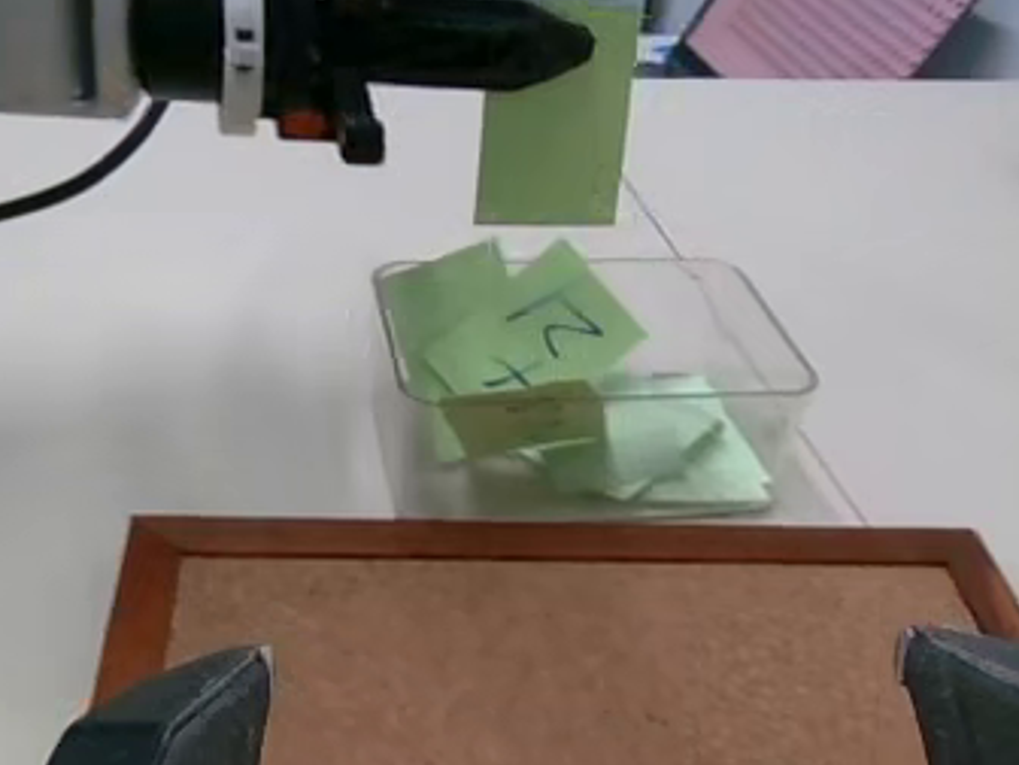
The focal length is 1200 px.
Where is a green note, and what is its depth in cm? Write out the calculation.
Location: (553, 110)
Edge pixels: (483, 105), (625, 118)
Size in the image = √((625 − 483)² + (118 − 105)²) = 143 px
Physical size ≈ 4.7 cm
Distance = focal length × physical size / size in the image = 1200 × 4.7 / 143 = 39.4 cm
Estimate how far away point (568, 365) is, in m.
0.424
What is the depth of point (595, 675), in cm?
35.1
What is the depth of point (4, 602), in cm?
35.8
